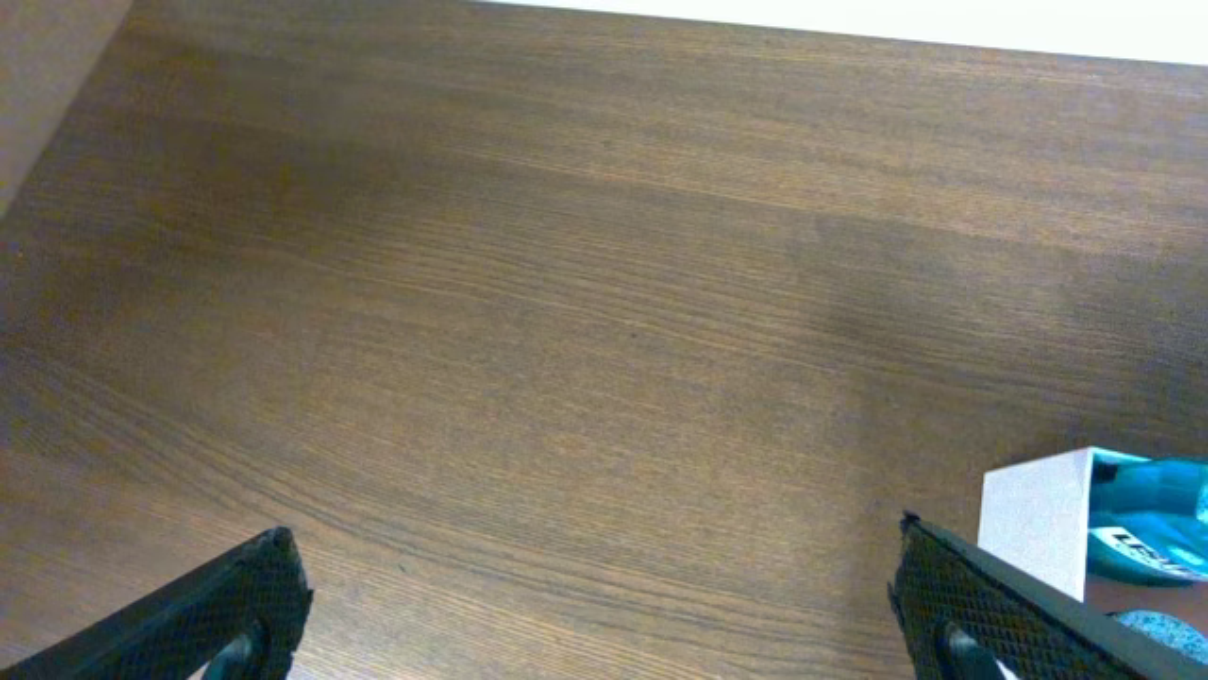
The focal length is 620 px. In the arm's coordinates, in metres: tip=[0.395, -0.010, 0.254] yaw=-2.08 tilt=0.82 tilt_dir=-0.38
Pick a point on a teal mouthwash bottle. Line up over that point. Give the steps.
Teal mouthwash bottle: pixel (1146, 548)
Spot straight below the gripper: (666, 564)
Offset right in the image ≈ 0.184 m
Offset up in the image ≈ 0.005 m
Image right, in the arm's axes = (cos(yaw), sin(yaw)) = (cos(-2.08), sin(-2.08)) = (-0.487, -0.873)
Image up, in the arm's axes = (-sin(yaw), cos(yaw)) = (0.873, -0.487)
Move = offset right × image right + offset up × image up = 0.184 × (-0.487, -0.873) + 0.005 × (0.873, -0.487) = (-0.085, -0.163) m
Target = tip + move = (0.395, -0.010) + (-0.085, -0.163) = (0.310, -0.173) m
Distance to move = √((-0.085)² + (-0.163)²) = 0.184 m
Lined up already (within 0.02 m)? 0.184 ≥ 0.02, so no
